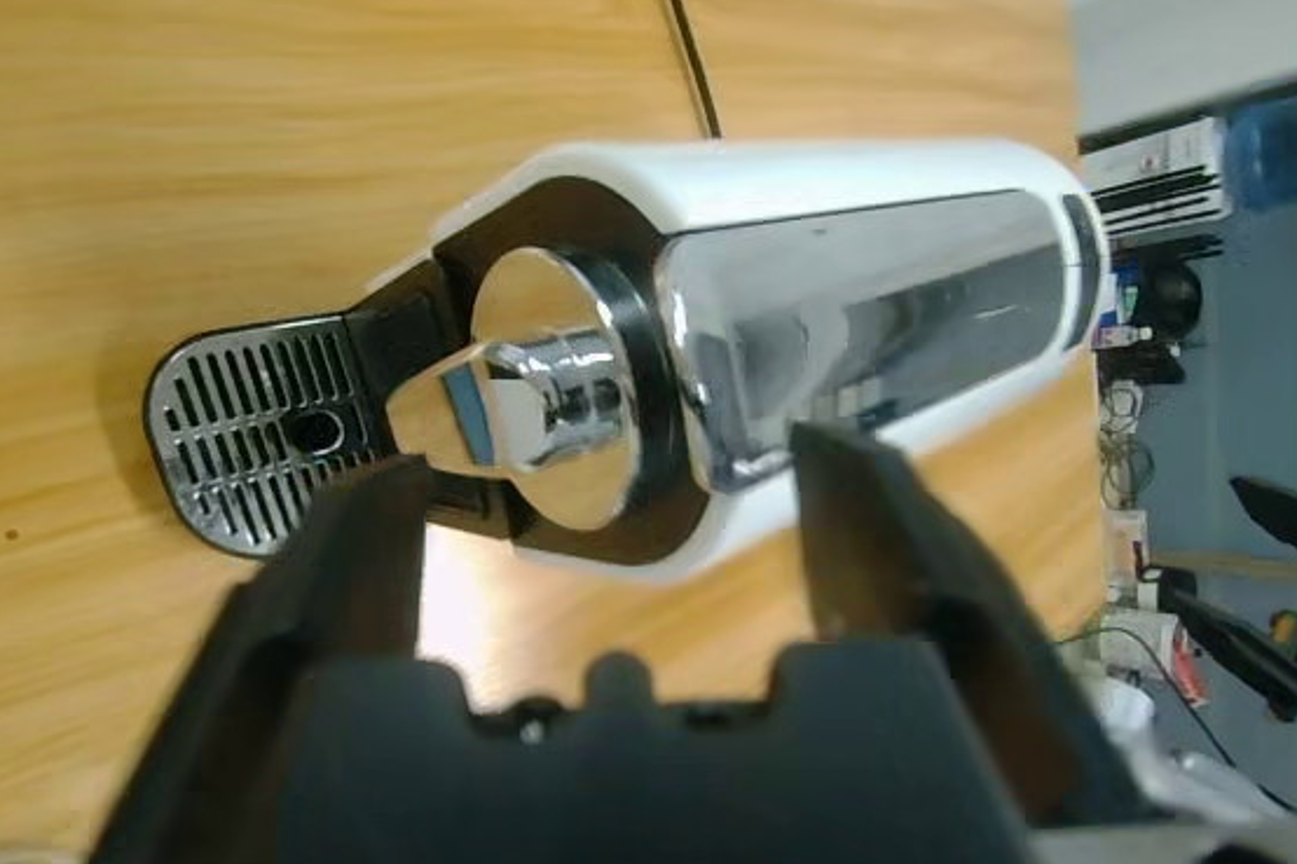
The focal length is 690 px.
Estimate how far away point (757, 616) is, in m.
0.48
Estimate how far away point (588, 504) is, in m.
0.17
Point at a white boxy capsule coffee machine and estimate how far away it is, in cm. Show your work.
Pixel: (605, 343)
Edge pixels: (625, 146), (627, 574)
Size in the image = sqrt((627 - 625)**2 + (574 - 146)**2) = 428 px
Actual size ~ 10.2 cm
Depth = focal length * actual size / size in the image = 690 * 10.2 / 428 = 16.4 cm
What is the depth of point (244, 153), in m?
0.27
